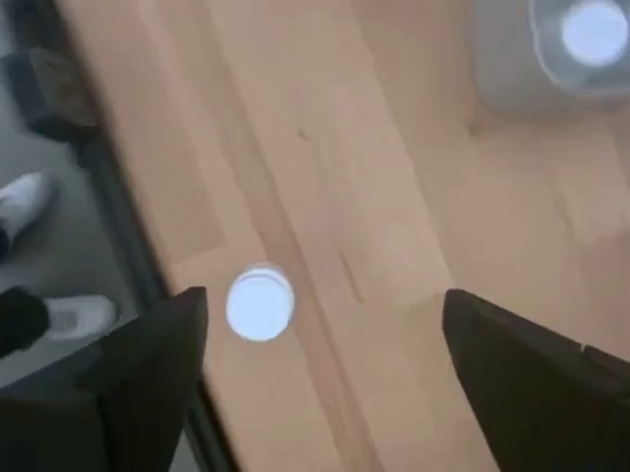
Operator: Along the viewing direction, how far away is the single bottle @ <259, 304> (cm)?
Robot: 23.2cm
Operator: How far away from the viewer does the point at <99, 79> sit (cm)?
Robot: 29.5cm
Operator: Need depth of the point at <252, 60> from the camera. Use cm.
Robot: 29.9cm
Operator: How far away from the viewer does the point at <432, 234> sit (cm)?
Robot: 31.1cm
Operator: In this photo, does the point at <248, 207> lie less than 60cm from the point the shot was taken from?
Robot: yes
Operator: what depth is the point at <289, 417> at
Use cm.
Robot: 31.0cm
